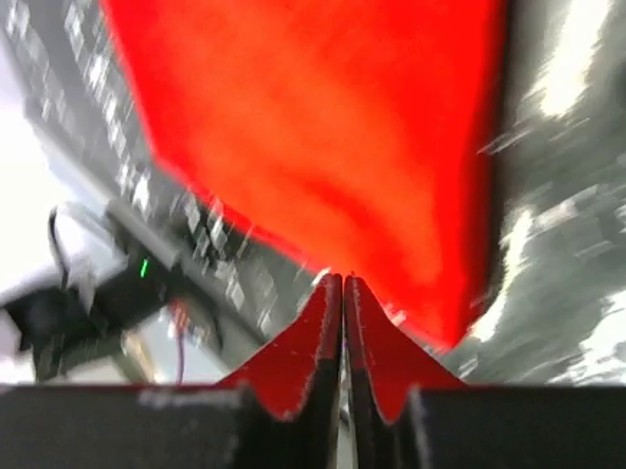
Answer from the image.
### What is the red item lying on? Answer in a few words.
a shiny grey surface

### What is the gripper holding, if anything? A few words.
nothing that can be seen

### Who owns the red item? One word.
Unknown

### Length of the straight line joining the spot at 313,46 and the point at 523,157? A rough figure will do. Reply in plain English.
I get 9 centimeters.

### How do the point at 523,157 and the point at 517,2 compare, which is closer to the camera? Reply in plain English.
The nearer one is the point at 517,2.

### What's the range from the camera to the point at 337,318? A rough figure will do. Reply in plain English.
Somewhere near 11 centimeters.

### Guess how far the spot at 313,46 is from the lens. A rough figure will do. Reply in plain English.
I'd estimate 20 centimeters.

